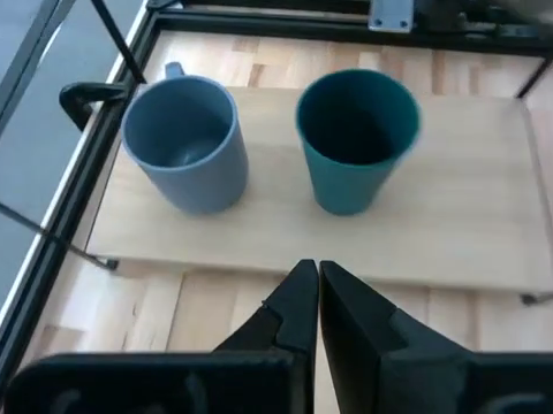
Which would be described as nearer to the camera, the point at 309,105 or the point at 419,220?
the point at 309,105

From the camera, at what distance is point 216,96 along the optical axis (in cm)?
29.9

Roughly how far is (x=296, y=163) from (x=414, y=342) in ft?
1.008

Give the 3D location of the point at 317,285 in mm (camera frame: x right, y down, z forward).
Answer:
(10, 18, 86)

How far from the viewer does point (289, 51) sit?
484mm

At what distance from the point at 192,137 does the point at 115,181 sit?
0.093 m

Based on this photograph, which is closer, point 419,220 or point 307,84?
point 419,220

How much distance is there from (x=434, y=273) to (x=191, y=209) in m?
0.213

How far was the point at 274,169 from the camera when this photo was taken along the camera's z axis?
0.359 metres

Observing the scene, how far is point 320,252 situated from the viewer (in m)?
0.322

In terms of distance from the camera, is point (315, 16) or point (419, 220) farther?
point (315, 16)

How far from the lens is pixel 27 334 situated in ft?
1.149

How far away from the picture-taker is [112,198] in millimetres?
359

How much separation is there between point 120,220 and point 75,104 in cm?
19.1

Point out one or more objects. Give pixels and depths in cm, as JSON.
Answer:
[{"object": "mug", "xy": [189, 143], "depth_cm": 34.6}]

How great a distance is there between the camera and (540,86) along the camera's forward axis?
0.431 m

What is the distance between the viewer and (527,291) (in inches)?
11.67

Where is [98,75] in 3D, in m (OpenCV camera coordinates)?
(-0.797, -0.591, 1.680)
